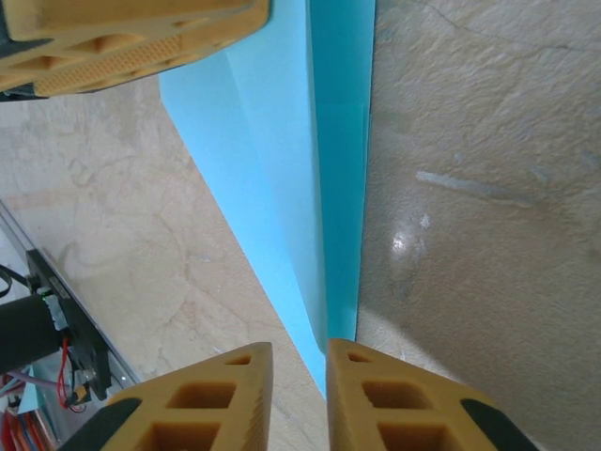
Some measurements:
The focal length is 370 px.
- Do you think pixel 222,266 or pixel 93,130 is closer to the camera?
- Pixel 222,266
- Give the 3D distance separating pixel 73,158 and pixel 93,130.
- 5.1 centimetres
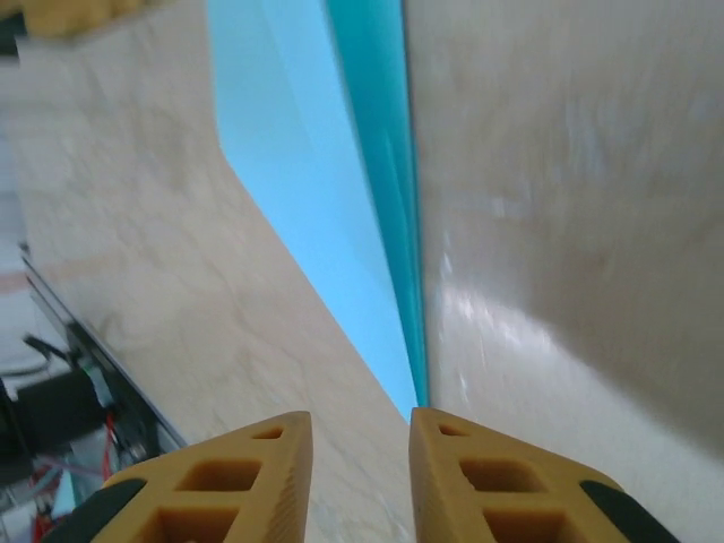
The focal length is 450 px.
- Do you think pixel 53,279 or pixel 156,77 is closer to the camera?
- Pixel 156,77
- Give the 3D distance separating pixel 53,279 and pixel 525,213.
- 55.6 centimetres
